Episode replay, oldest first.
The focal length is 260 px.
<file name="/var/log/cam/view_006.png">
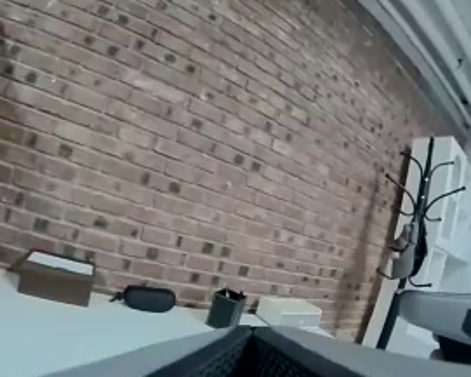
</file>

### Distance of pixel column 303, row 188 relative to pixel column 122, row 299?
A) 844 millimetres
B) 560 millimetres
A

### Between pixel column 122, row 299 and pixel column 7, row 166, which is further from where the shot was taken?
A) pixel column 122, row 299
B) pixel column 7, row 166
A

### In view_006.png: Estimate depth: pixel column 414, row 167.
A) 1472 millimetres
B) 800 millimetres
A

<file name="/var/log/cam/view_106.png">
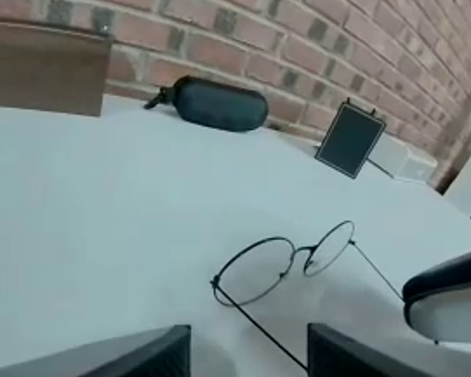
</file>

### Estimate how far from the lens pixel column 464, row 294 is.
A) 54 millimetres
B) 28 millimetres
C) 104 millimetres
C

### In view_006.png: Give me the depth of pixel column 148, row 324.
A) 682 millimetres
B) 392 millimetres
A

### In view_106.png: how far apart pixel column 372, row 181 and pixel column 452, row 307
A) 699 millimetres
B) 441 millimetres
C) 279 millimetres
B

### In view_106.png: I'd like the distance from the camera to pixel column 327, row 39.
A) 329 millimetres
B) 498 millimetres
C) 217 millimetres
B

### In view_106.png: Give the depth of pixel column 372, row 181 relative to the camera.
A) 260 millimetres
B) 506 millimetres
B

